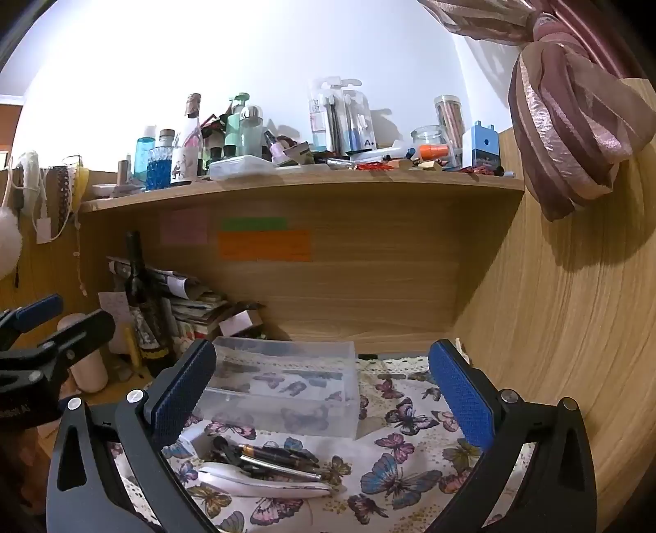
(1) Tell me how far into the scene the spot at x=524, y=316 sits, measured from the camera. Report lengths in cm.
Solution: Approx. 25.2 centimetres.
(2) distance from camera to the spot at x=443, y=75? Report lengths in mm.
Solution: Approx. 404 millimetres.
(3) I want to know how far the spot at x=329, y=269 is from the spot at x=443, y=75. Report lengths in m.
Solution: Approx. 0.536 metres.
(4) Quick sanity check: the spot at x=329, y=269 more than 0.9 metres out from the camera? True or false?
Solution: False.
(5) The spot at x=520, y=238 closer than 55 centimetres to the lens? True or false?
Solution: True.
